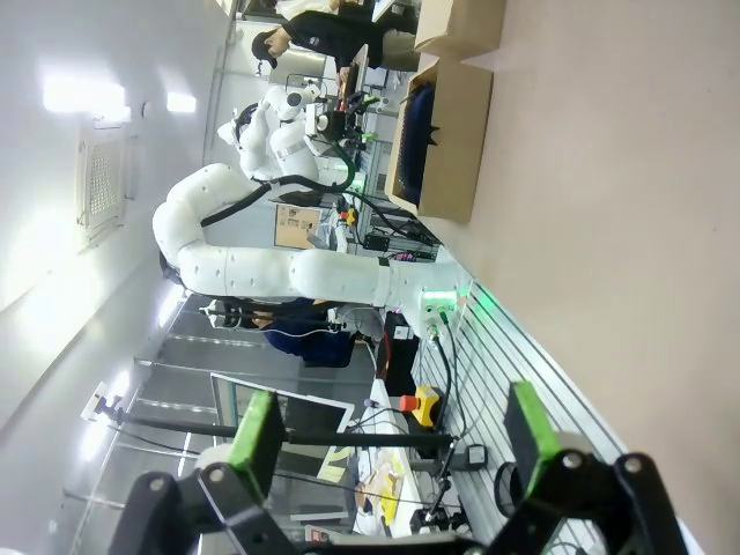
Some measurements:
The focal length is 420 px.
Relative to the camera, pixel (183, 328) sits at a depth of 409.7 centimetres.
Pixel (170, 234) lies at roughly 86.8 centimetres from the camera.
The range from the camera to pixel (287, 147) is 104.4 centimetres.
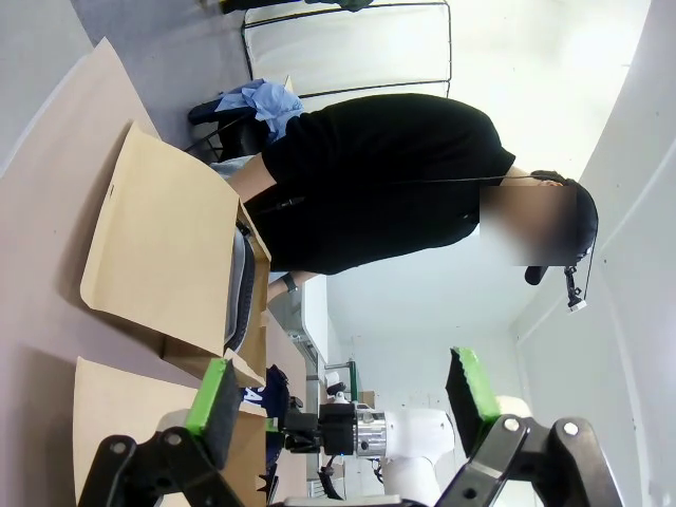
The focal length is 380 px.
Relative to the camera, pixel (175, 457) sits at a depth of 8.0 centimetres.
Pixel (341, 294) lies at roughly 365.6 centimetres from the camera.
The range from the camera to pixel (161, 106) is 164.9 centimetres.
